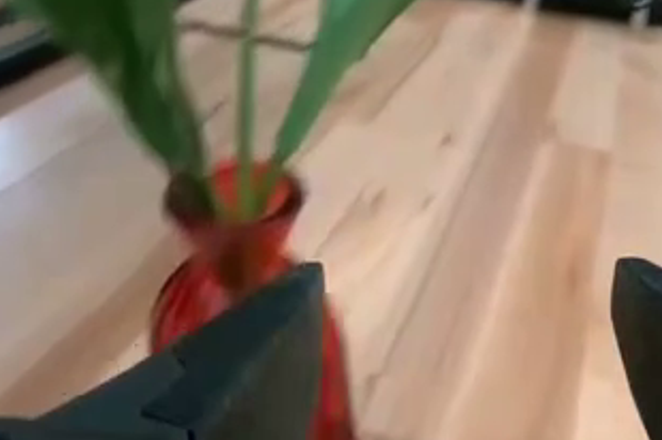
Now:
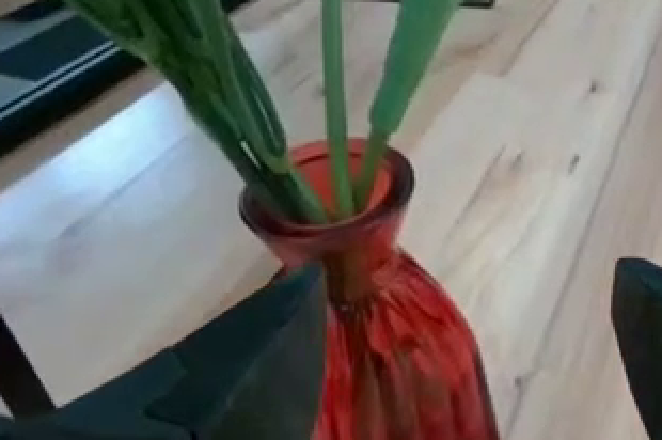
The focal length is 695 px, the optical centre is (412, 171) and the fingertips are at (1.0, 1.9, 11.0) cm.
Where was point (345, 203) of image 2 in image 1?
[248, 208]
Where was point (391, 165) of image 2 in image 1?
[289, 181]
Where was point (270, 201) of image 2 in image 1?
[189, 197]
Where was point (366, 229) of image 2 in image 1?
[263, 233]
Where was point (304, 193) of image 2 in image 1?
[215, 195]
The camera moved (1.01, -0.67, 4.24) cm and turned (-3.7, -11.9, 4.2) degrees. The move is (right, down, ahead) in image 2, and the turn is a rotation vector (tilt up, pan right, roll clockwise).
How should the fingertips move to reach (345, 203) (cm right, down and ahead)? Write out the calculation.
Match in image 1: (248, 208)
Lens distortion: small
With the camera's turn undone = (248, 208) rotated by (3.7, 11.9, -4.2) degrees = (397, 169)
Parallax in x = 397 − 345 = 52 px
Pixels from centre = 397 − 412 = -15 px
Depth = (focal length × move right − pixels from centre × move ahead) / parallax = (695 × 1.01 − (-15) × 4.24) / 52 = (701.95 − (-63.6)) / 52 = 765.55 / 52 = 14.7 cm
Right of the camera = (x − centre x) × depth / focal length = (345 − 412) × 14.7 / 695 = -1.4 cm
Down from the camera = (y − centre y) × depth / focal length = (203 − 171) × 14.7 / 695 = 0.7 cm
Offset = (right, down, depth) − fingertips = (-1.4, 0.7, 14.7) − (1.0, 1.9, 11.0) = (-2.4, -1.2, 3.7) cm
Between the fingers? no
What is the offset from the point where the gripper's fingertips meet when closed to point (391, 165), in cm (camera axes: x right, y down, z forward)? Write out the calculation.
Match in image 1: (289, 181)
Lens distortion: small
With the camera's turn undone = (289, 181) rotated by (3.7, 11.9, -4.2) degrees = (434, 140)
Parallax in x = 434 − 391 = 43 px
Pixels from centre = 434 − 412 = 22 px
Depth = (focal length × move right − pixels from centre × move ahead) / parallax = (695 × 1.01 − 22 × 4.24) / 43 = (701.95 − 93.28) / 43 = 608.67 / 43 = 14.2 cm
Right of the camera = (x − centre x) × depth / focal length = (391 − 412) × 14.2 / 695 = -0.4 cm
Down from the camera = (y − centre y) × depth / focal length = (165 − 171) × 14.2 / 695 = -0.1 cm
Offset = (right, down, depth) − fingertips = (-0.4, -0.1, 14.2) − (1.0, 1.9, 11.0) = (-1.4, -2.0, 3.2) cm
Between the fingers? no
